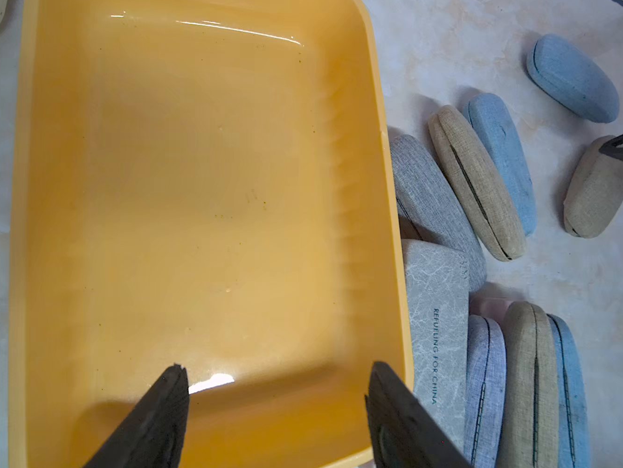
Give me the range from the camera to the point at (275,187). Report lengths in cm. 27.9 cm
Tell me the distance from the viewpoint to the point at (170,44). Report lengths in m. 0.249 m
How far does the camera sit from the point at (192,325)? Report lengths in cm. 24.2 cm
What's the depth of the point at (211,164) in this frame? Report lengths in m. 0.257 m
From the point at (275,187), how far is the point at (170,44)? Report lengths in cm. 14.9 cm
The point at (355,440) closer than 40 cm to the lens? yes
